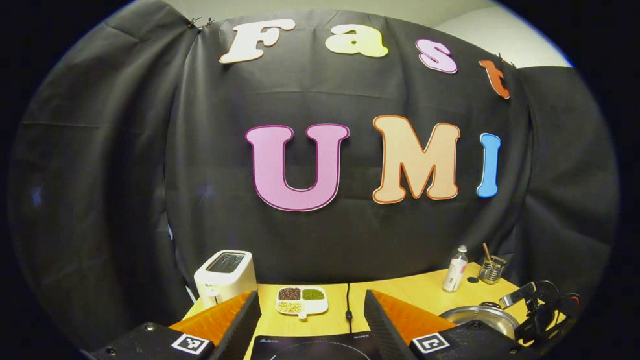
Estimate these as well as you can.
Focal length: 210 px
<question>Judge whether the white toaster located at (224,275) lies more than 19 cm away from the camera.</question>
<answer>yes</answer>
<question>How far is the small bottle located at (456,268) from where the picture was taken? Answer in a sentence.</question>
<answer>The range from the camera to the small bottle located at (456,268) is 50.0 cm.</answer>
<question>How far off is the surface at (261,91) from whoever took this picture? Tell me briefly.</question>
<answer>The depth of the surface at (261,91) is 57.3 cm.</answer>
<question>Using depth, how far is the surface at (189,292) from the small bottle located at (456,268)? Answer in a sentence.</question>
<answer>The real-world distance between the surface at (189,292) and the small bottle located at (456,268) is approximately 97.5 cm.</answer>
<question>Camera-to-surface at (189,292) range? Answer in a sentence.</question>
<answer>From the look of it, the surface at (189,292) is 57.2 cm from the camera.</answer>
